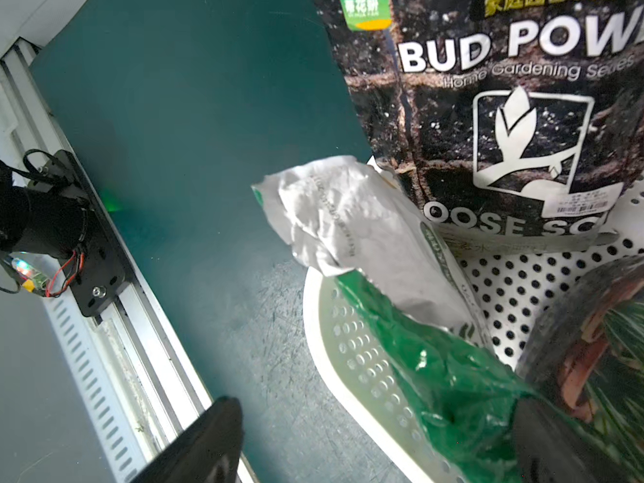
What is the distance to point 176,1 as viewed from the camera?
456 millimetres

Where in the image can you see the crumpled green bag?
[440,392]

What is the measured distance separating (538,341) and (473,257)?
0.251 feet

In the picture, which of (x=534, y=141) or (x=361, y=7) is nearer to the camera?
(x=361, y=7)

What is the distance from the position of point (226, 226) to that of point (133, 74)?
252 millimetres

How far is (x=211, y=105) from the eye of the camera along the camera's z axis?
0.406m

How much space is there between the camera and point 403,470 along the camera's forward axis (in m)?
0.185

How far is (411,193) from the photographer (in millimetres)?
214

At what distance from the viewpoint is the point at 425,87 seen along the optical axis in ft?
0.483

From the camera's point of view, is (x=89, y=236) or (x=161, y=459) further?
(x=89, y=236)

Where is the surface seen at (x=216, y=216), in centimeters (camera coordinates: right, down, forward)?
(-11.2, -2.6, 37.9)

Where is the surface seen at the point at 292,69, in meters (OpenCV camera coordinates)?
(-0.031, -0.181, 0.371)

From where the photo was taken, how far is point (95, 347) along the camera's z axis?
1.339 ft

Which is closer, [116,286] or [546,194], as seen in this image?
[546,194]

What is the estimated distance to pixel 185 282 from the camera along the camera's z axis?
37.9 cm

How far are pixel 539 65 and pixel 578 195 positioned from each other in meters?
0.084

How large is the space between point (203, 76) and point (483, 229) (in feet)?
1.215

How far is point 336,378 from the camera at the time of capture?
0.681ft
